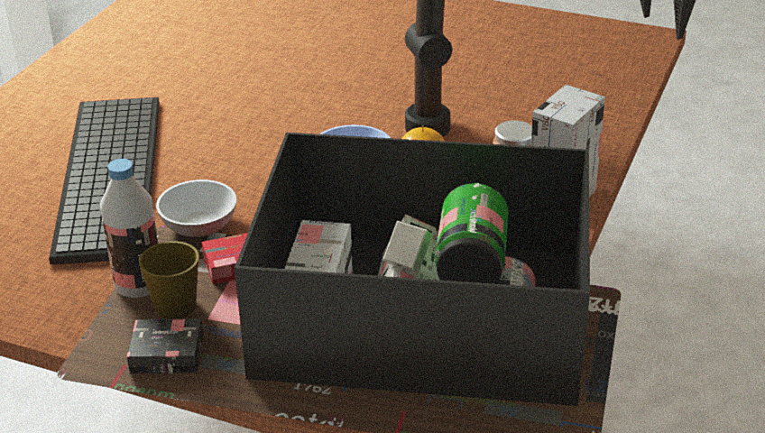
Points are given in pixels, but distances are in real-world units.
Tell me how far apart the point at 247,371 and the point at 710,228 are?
180.4 centimetres

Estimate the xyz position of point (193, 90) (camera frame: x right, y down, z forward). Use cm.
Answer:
(-32.1, -21.4, 208.2)

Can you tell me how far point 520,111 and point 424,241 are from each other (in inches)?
22.32

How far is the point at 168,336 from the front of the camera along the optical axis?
151.6 cm

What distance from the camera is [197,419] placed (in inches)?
97.82

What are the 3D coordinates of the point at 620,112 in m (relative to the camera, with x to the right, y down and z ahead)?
(0.388, -0.170, 2.003)

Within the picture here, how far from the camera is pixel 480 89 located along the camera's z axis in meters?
2.071

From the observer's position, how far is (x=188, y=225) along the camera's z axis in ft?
5.537

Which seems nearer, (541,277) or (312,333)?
(312,333)

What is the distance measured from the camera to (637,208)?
10.082 feet

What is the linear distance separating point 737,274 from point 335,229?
1556 mm

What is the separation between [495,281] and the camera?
147.5cm

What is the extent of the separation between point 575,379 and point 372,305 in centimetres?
25.2

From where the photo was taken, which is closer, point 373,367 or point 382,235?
point 373,367

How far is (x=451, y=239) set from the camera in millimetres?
1470

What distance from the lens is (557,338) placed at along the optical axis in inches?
54.73

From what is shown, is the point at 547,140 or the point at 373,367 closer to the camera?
the point at 373,367
